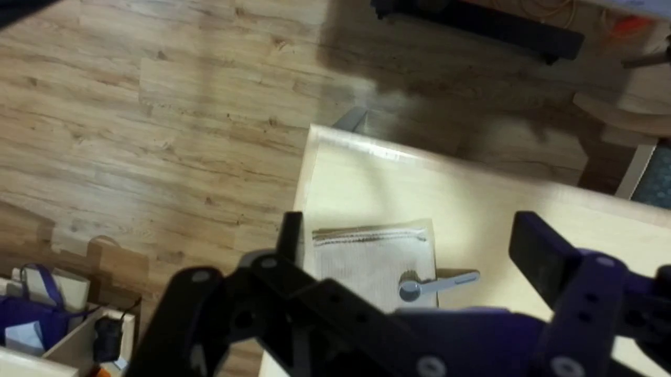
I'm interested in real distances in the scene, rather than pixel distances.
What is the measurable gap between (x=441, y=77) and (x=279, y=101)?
2.005ft

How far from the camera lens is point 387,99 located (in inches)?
56.33

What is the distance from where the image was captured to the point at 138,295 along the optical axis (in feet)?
6.028

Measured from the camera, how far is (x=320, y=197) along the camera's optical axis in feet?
2.234

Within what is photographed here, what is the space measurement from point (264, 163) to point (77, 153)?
84.7cm

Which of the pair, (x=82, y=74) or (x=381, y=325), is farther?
(x=82, y=74)

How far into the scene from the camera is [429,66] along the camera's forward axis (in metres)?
1.380

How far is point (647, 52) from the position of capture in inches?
50.46

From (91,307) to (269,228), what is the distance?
861mm

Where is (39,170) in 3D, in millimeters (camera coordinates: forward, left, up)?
(1728, 1341, 86)

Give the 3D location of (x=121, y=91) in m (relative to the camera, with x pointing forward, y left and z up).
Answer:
(1.566, 0.881, 0.401)

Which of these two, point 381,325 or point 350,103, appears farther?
point 350,103

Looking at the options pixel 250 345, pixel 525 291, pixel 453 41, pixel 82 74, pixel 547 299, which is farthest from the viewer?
pixel 250 345

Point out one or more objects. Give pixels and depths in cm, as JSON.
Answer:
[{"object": "folded cloth", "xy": [361, 267], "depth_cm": 69.0}, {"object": "table", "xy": [472, 220], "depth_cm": 65.7}]

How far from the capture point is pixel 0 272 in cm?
191.2

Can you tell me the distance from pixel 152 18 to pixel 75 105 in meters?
0.516

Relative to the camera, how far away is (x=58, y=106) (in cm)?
162.5

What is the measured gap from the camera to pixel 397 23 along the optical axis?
4.455 ft
